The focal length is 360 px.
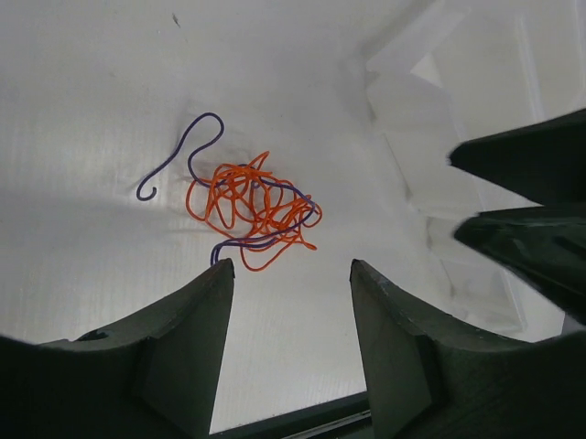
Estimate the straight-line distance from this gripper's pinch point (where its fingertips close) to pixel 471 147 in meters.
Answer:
0.112

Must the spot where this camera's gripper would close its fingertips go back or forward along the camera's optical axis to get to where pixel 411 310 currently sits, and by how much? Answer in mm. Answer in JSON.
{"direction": "back", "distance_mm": 60}

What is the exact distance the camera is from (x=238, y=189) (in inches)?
9.57

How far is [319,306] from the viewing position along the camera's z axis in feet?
1.000

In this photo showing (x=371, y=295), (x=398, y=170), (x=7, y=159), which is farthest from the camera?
(x=398, y=170)

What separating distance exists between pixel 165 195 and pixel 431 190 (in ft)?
0.759

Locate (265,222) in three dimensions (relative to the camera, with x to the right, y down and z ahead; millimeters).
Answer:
(-20, -2, 253)

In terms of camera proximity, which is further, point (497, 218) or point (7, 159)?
point (7, 159)

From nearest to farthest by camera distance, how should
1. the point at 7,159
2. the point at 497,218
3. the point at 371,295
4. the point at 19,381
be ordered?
the point at 19,381 → the point at 371,295 → the point at 497,218 → the point at 7,159

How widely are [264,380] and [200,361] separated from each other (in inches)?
7.91

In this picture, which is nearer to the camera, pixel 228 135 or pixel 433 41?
pixel 228 135

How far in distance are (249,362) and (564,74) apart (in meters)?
0.443

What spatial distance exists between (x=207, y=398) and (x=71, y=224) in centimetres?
13.5

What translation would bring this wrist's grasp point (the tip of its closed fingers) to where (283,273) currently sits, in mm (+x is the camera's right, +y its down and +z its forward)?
(-7, 20, 128)

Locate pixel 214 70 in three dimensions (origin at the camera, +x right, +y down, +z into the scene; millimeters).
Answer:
(-50, -97, 223)

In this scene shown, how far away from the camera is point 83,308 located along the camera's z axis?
0.650 ft

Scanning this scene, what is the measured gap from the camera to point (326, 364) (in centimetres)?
32.0

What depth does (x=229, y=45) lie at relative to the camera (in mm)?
226

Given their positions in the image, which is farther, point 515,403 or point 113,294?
point 113,294

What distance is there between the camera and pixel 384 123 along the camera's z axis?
0.305 metres

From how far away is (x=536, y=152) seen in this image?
17.3cm

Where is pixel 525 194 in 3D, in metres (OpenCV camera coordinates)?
(0.123, -0.017, 0.190)

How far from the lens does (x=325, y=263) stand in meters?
0.302

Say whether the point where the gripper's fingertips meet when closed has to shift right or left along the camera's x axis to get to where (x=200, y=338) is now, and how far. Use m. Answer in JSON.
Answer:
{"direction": "left", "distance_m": 0.024}

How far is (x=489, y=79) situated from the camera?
32.6 centimetres

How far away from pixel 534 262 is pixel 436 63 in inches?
10.63

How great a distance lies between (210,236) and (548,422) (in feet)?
0.707
